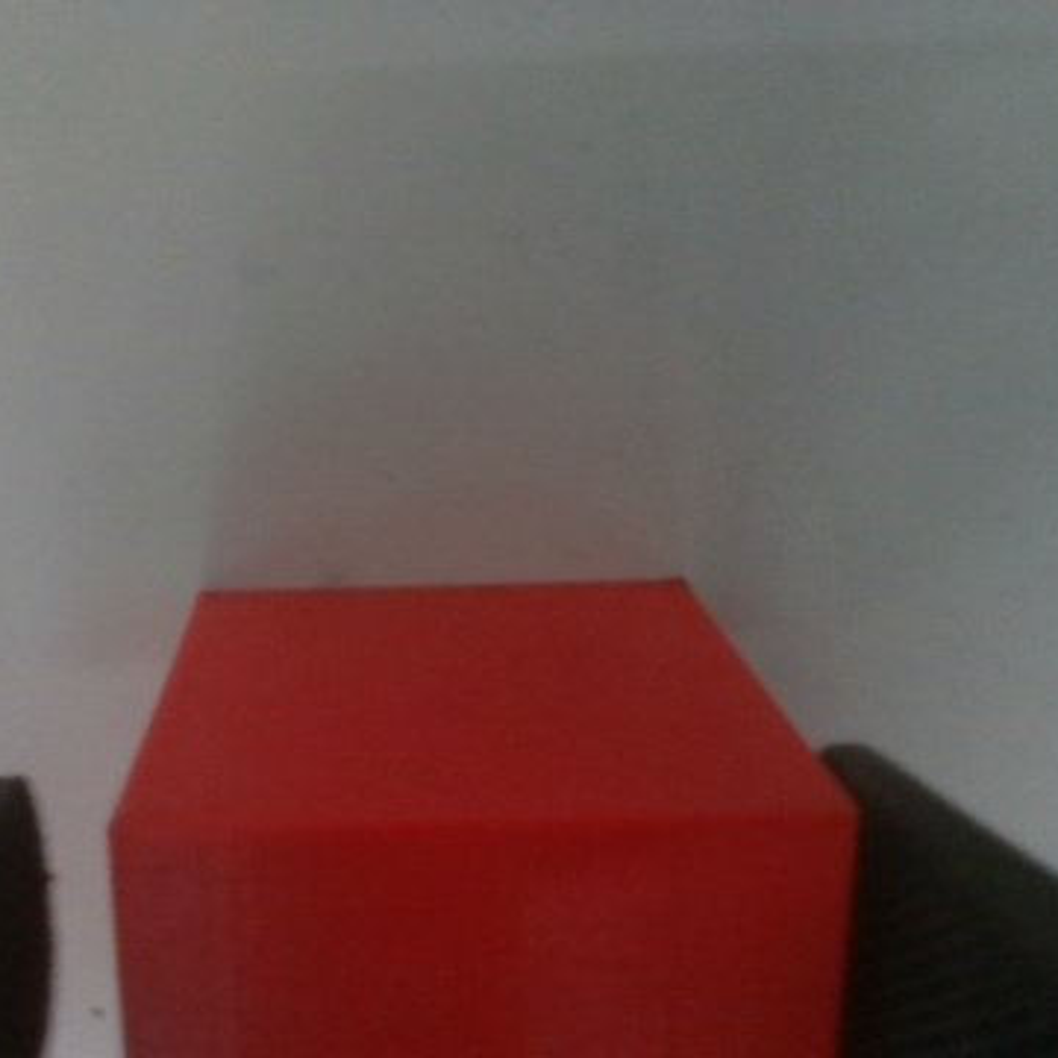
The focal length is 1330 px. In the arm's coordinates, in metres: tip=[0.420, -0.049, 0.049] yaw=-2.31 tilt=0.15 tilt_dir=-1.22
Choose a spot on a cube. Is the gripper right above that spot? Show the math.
Cube: at (477, 809)
Spot straight below the gripper: (431, 876)
Offset right in the picture: about 0.001 m
Offset up in the picture: about 0.016 m
Picture right, in the arm's axes = (cos(yaw), sin(yaw)) = (cos(-2.31), sin(-2.31)) = (-0.674, -0.739)
Picture up, in the arm's axes = (-sin(yaw), cos(yaw)) = (0.739, -0.674)
Move = offset right * picture right + offset up * picture up = 0.001 * (-0.674, -0.739) + 0.016 * (0.739, -0.674) = (0.011, -0.012) m
Goal = tip + move = (0.420, -0.049) + (0.011, -0.012) = (0.431, -0.061) m
Distance to move = sqrt(0.011^2 + (-0.012)^2) = 0.016 m
Lined up (within 0.02 m)? 0.016 < 0.02, so yes
